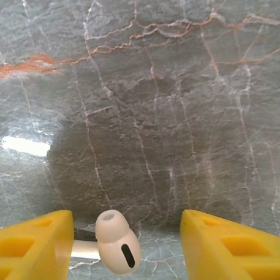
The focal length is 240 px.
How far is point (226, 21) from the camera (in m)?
0.07
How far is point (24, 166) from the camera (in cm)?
9.0
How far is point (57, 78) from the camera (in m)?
0.08
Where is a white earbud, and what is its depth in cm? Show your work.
Position in the image: (118, 245)
Edge pixels: (102, 262), (122, 213)
Span in the image = sqrt((122 - 102)^2 + (262 - 213)^2) = 53 px
Actual span ≈ 1.9 cm
Depth = focal length * actual span / span in the image = 240 * 1.9 / 53 = 8.6 cm
